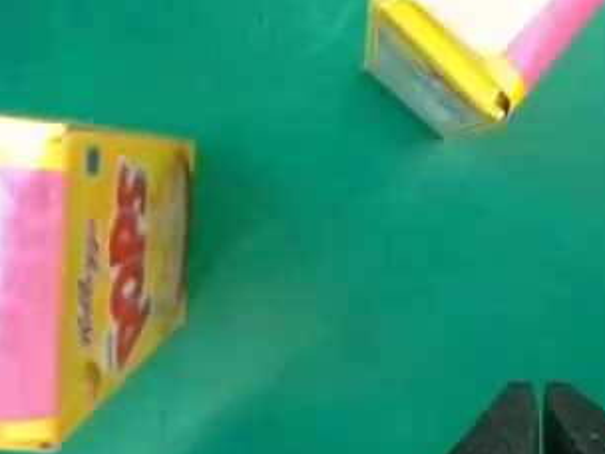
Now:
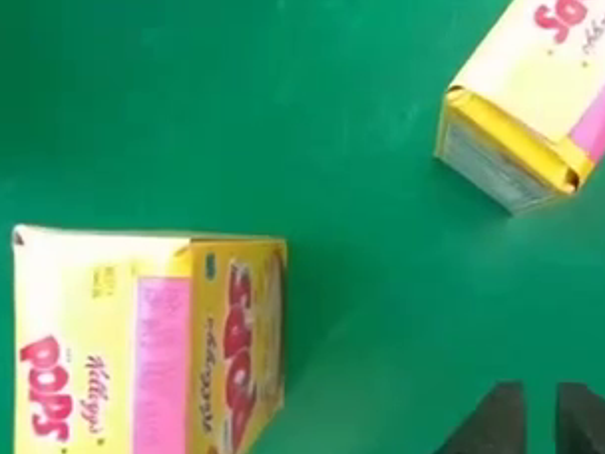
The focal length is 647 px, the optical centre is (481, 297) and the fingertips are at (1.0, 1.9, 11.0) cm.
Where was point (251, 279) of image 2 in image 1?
[147, 181]
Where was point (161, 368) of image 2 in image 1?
[28, 271]
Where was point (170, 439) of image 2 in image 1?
[37, 349]
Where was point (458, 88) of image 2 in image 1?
out of view
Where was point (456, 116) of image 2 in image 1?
[383, 19]
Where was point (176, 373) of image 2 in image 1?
[46, 278]
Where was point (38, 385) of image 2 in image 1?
out of view
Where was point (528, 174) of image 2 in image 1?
[456, 93]
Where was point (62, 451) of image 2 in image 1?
out of view
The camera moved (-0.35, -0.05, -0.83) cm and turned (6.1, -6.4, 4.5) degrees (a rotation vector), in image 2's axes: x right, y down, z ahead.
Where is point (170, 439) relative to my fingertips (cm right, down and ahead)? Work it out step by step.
Same point in image 1: (37, 349)
Lens distortion: small
Corrected for the turn = (37, 349) rotated by (-6.1, 6.4, -4.5) degrees = (138, 444)
Shift in x = 138 - 170 = -32 px
Pixels from centre = 138 - 481 = -343 px
Depth = (focal length * move right - pixels from centre * move ahead) / shift = (647 * (-0.35) - (-343) * (-0.83)) / (-32) = (-226.45 - 284.69) / (-32) = -511.14 / (-32) = 16.0 cm
Right of the camera = (x - centre x) * depth / focal length = (170 - 481) * 16.0 / 647 = -7.7 cm
Down from the camera = (y - centre y) * depth / focal length = (439 - 297) * 16.0 / 647 = 3.5 cm
Offset = (right, down, depth) - fingertips = (-7.7, 3.5, 16.0) - (1.0, 1.9, 11.0) = (-8.7, 1.6, 5.0) cm
Would closing now pinch that exact spot? no
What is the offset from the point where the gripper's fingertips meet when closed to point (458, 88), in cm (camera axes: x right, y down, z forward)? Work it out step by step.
Same point in image 1: out of view, so can't triangulate
Depth ~ 15.1 cm
Right of the camera = (x - centre x) * depth / focal length = (458 - 481) * 15.1 / 647 = -0.5 cm
Down from the camera = (y - centre y) * depth / focal length = (88 - 297) * 15.1 / 647 = -4.9 cm
Offset = (right, down, depth) - fingertips = (-0.5, -4.9, 15.1) - (1.0, 1.9, 11.0) = (-1.5, -6.8, 4.1) cm
Would closing now pinch that exact spot? no
